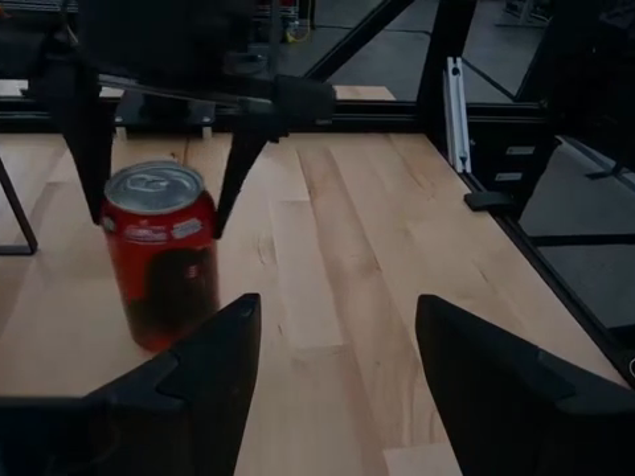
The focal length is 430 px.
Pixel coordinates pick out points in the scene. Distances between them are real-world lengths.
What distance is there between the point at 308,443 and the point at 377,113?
487mm

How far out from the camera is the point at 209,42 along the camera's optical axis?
0.173 meters

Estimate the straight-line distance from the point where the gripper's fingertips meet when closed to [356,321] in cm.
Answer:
23.2

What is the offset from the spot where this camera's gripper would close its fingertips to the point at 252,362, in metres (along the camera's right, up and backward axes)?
(-0.021, -0.007, 0.017)

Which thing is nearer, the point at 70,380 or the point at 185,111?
the point at 70,380

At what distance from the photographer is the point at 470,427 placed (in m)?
0.080

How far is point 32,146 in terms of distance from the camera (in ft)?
1.636

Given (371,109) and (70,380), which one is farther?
(371,109)

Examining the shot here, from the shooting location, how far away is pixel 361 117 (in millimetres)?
608

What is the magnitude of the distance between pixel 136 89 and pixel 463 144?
429mm

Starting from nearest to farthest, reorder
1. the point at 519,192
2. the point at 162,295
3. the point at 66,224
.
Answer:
1. the point at 162,295
2. the point at 66,224
3. the point at 519,192

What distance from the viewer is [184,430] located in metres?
0.056

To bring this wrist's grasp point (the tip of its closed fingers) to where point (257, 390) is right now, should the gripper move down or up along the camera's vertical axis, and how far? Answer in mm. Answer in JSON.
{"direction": "down", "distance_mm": 81}

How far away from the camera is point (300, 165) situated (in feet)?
1.699

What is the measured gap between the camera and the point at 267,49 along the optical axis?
2.992 meters

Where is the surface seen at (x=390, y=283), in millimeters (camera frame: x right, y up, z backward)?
(63, -40, -374)

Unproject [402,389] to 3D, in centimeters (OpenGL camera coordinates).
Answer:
(5.8, -10.3, -29.2)

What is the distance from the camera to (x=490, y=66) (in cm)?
347.9

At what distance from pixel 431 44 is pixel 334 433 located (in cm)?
49.3

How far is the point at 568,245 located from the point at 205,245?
2072 mm

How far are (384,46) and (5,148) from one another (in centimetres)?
363.5

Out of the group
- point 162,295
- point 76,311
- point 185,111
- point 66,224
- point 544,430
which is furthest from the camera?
point 185,111

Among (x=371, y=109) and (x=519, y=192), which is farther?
(x=519, y=192)

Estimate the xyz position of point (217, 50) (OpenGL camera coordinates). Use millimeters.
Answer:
(-42, 79, -179)

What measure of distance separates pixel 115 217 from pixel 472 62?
3876 mm

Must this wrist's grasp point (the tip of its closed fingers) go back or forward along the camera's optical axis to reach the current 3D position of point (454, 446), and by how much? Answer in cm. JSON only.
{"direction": "back", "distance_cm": 2.3}

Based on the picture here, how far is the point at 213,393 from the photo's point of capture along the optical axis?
0.219ft
